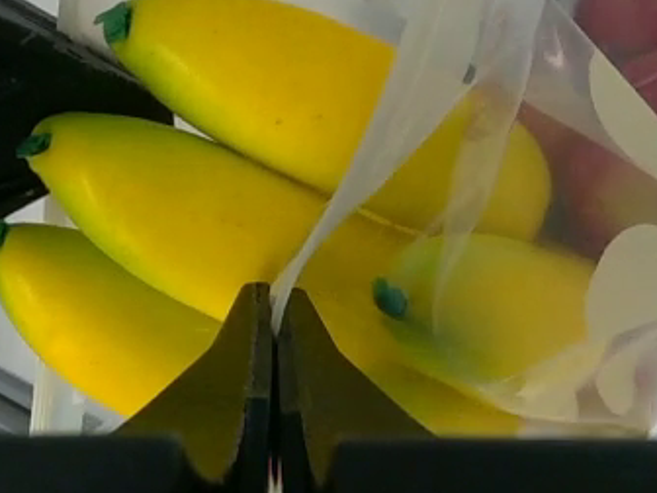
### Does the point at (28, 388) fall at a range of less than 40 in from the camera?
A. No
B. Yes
B. Yes

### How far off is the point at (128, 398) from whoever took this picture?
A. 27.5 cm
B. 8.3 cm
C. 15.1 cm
C. 15.1 cm

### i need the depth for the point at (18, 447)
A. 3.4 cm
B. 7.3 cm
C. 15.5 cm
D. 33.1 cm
A. 3.4 cm

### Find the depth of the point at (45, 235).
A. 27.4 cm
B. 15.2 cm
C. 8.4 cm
B. 15.2 cm

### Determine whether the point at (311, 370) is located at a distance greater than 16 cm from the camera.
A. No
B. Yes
A. No

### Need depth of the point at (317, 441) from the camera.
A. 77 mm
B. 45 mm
A. 77 mm

